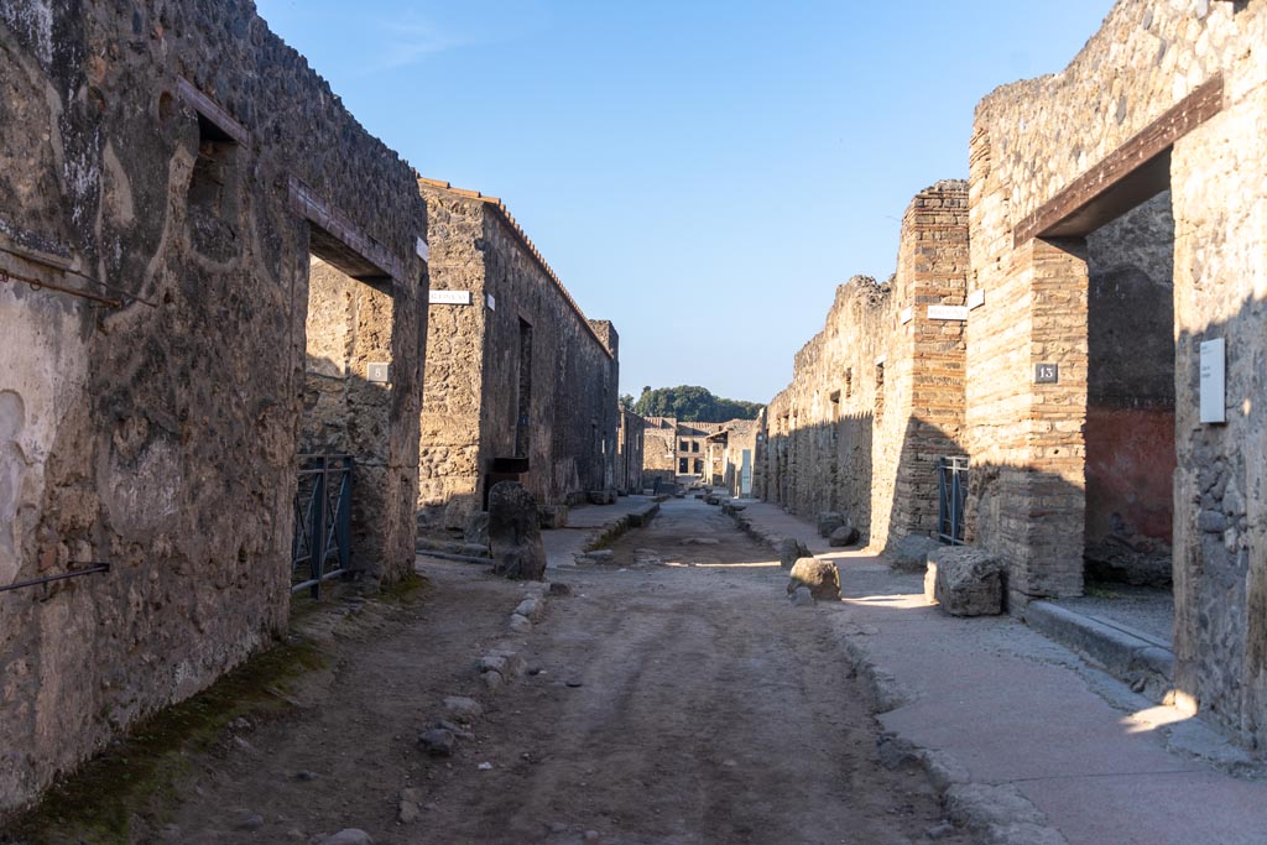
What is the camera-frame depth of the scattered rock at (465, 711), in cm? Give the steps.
Opposite edges: (443, 706), (482, 712)
Actual span parallel to the image plane ≈ 20.1 cm
Span in the image = sqrt((482 - 443)^2 + (712 - 706)^2) = 39 px
Focal length ≈ 930 px
Distance from the camera = focal length * actual span / span in the image = 930 * 20.1 / 39 = 479.3 cm
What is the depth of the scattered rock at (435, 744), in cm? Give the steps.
Opposite edges: (417, 742), (457, 742)
Actual span parallel to the image plane ≈ 18.0 cm
Span in the image = 457 - 417 = 40 px
Distance from the camera = focal length * actual span / span in the image = 930 * 18.0 / 40 = 418.5 cm
